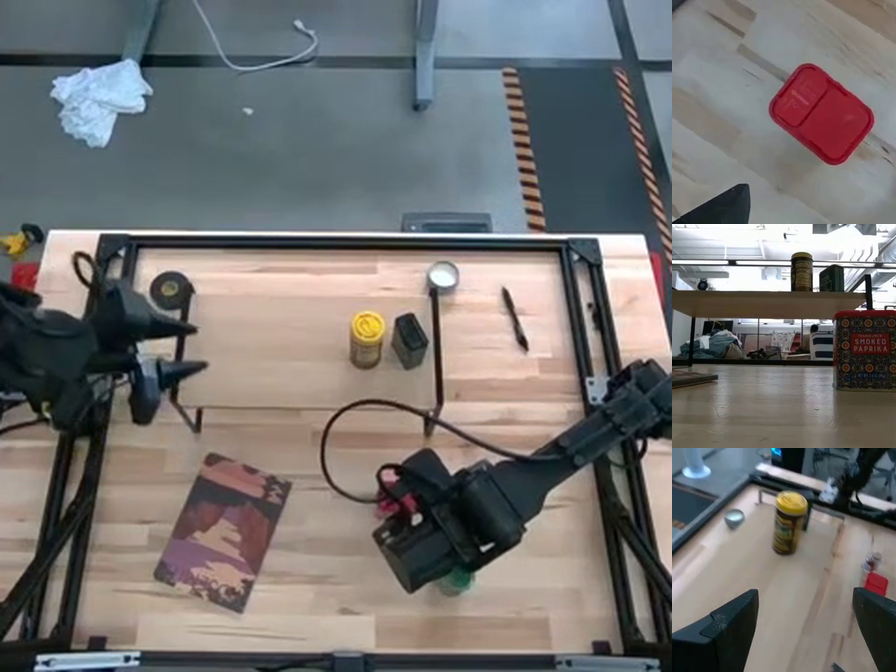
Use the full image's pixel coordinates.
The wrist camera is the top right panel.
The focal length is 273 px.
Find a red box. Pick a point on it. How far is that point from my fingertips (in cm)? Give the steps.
Where the fingertips would meet: at (830, 195), depth ≈ 10.9 cm
Red box: at (821, 113), depth ≈ 18.5 cm
Forward = object depth − fingertip depth = 18.5 − 10.9 = 7.6 cm
Right of the fingertips ≈ 0.2 cm
Down from the fingertips ≈ -4.2 cm
Straight-line distance = √(forward² + right² + down²) = √(7.6² + 0.2² + (-4.2)²) = 8.7 cm
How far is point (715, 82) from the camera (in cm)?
27.0
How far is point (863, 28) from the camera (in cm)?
25.9
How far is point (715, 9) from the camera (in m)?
0.265
